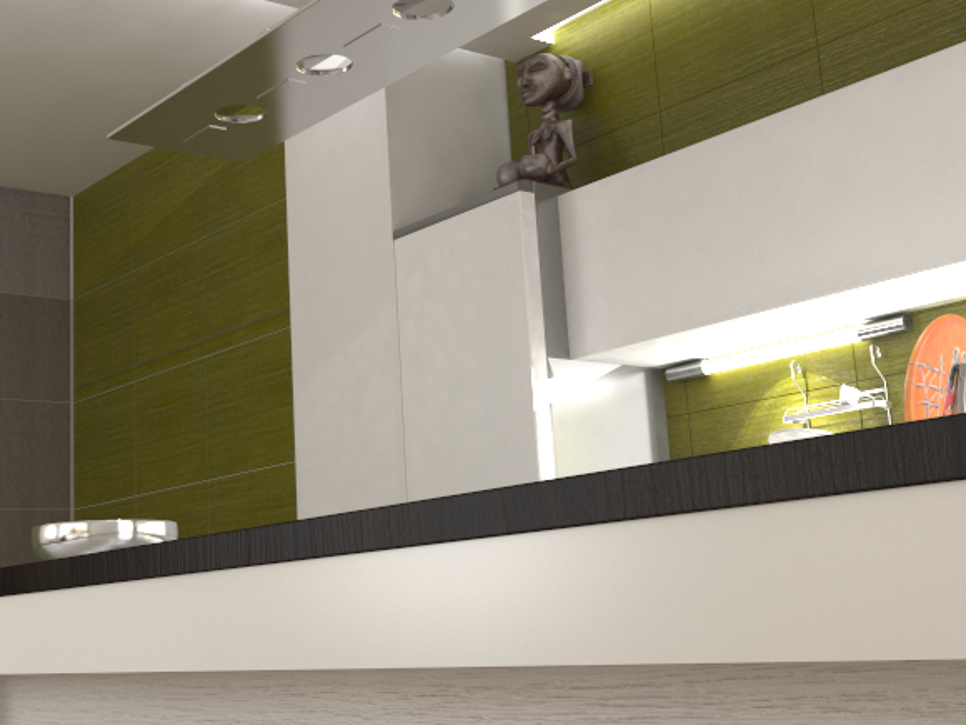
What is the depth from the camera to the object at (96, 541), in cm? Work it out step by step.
Edges: (32, 545), (178, 525)
Physical size parallel to the image plane ≈ 31.7 cm
Size in the image = sqrt((178 - 32)^2 + (545 - 525)^2) = 147 px
Focal length ≈ 1480 px
Distance = focal length * physical size / size in the image = 1480 * 31.7 / 147 = 319.2 cm
